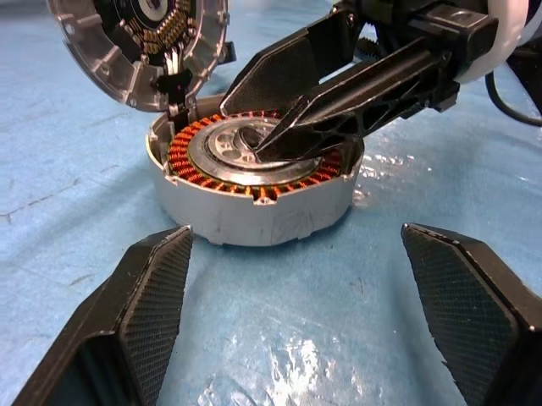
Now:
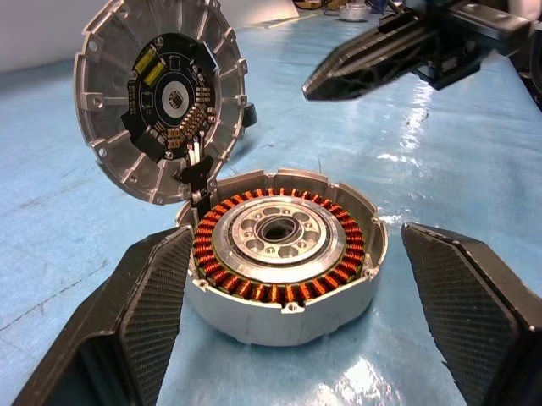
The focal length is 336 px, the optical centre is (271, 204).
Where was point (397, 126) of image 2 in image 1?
hidden
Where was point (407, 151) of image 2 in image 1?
hidden
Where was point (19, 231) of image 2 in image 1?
out of view
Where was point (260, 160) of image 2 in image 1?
hidden
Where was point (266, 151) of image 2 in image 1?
hidden
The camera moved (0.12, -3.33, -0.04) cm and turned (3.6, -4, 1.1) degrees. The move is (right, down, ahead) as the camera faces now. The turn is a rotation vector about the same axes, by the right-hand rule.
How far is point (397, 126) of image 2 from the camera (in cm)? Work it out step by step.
In image 1: hidden, so can't triangulate
Depth ≈ 35.2 cm
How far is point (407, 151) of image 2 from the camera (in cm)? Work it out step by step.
In image 1: hidden, so can't triangulate
Depth ≈ 30.4 cm
